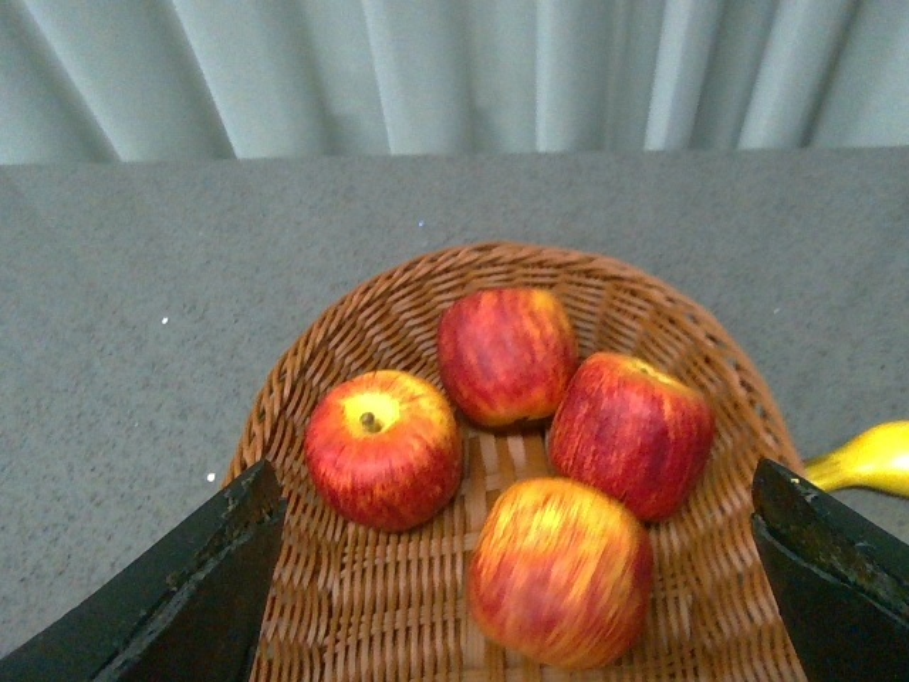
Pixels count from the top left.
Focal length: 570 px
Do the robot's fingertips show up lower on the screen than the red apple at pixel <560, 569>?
No

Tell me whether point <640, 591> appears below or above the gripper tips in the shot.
Below

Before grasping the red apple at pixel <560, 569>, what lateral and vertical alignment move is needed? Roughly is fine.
Right by 3 cm, down by 10 cm

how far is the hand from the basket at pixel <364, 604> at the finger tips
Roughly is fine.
20 cm

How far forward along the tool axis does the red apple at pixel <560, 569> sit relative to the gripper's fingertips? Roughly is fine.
6 cm

